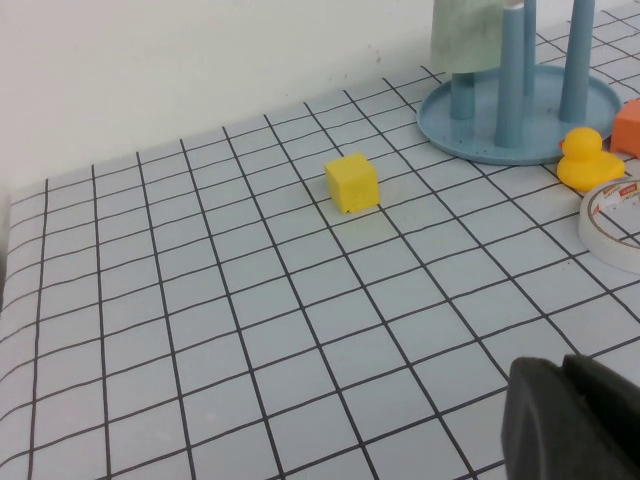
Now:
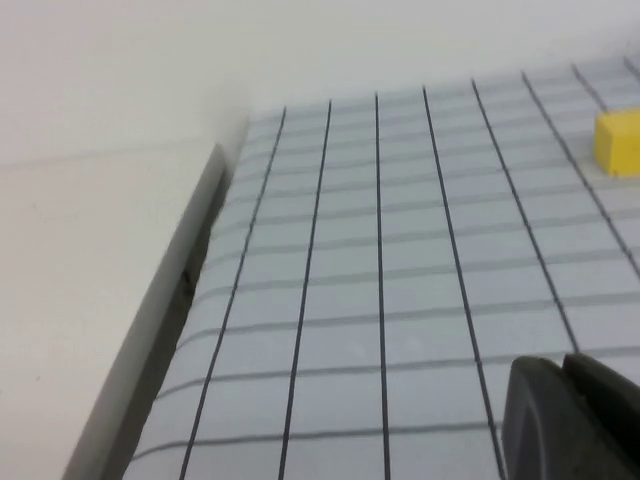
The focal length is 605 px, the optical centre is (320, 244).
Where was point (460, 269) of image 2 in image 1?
[240, 329]
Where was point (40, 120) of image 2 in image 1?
out of view
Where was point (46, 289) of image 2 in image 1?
out of view
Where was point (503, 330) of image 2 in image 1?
[280, 379]
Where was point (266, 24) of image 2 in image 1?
[6, 110]
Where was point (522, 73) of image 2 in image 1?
[265, 117]
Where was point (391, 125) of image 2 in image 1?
[157, 186]
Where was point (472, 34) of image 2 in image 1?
[213, 92]
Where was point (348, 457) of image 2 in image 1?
out of view
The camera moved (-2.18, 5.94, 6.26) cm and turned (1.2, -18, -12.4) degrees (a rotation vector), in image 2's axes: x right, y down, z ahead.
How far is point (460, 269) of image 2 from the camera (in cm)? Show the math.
Same point in image 1: (240, 329)
Lens distortion: small
Without the rotation = (240, 329) rotated by (-1.2, 18, 12.4) degrees = (412, 344)
Disparity in y = 344 - 269 = 75 px
Pixels from centre = 344 - 244 = 100 px
Depth = (focal length * move down - pixels from centre * move ahead) / disparity = (605 * 5.94 - 100 * 6.26) / 75 = (3593.7 - 626) / 75 = 2967.7 / 75 = 39.6 cm
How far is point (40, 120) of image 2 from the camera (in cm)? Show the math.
Same point in image 1: out of view, so can't triangulate
Depth: about 69.0 cm
